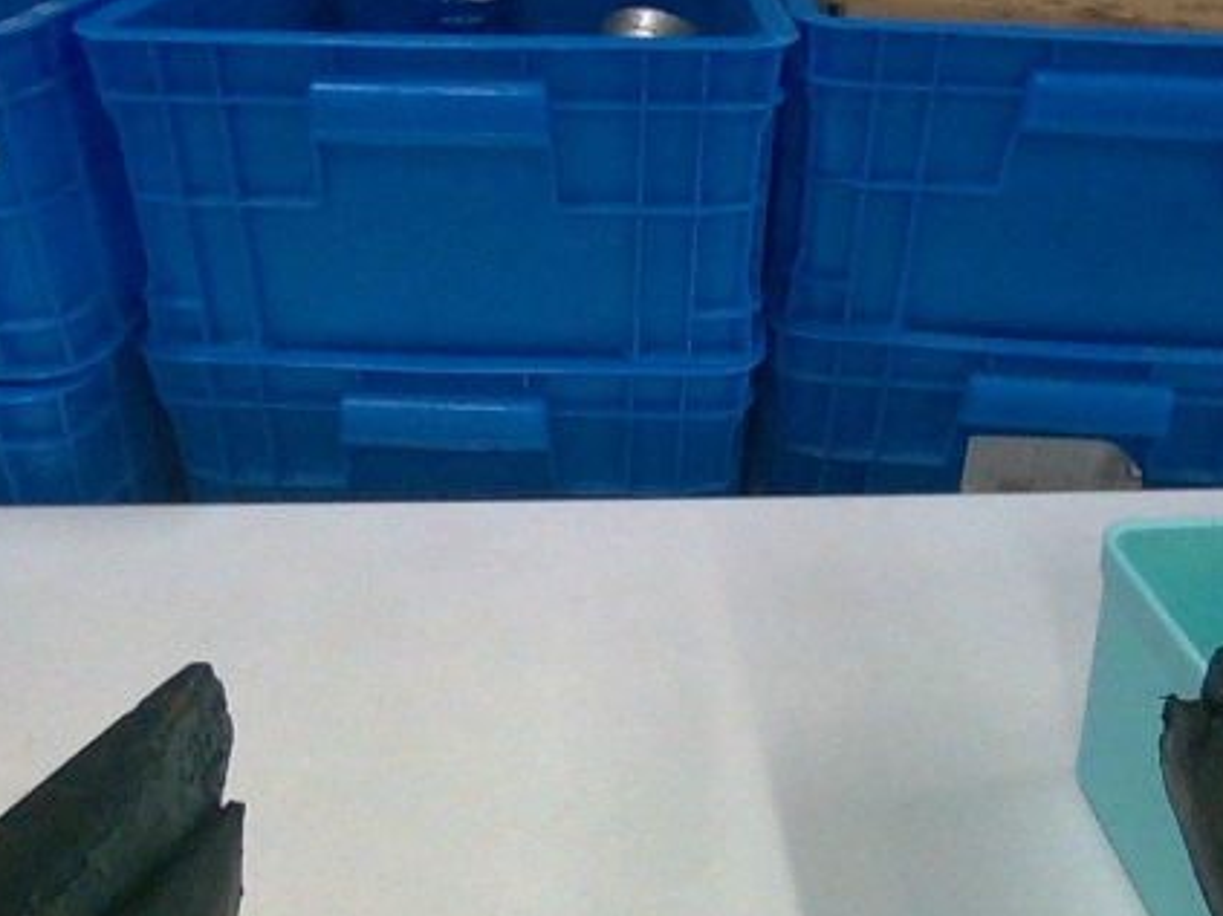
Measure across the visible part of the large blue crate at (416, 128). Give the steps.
True size ≈ 29.0 cm
Endpoints: (119, 126), (769, 132)
Size in the image = √((769 − 119)² + (132 − 126)²) = 650 px
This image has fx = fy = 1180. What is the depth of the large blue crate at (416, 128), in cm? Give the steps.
Depth = focal length × true size / size in the image = 1180 × 29.0 / 650 = 52.6 cm
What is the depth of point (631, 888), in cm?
37.8
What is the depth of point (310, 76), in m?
0.503
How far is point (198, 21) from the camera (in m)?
0.605
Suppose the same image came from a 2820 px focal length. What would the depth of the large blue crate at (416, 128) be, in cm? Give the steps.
Depth = focal length × true size / size in the image = 2820 × 29.0 / 650 = 125.8 cm
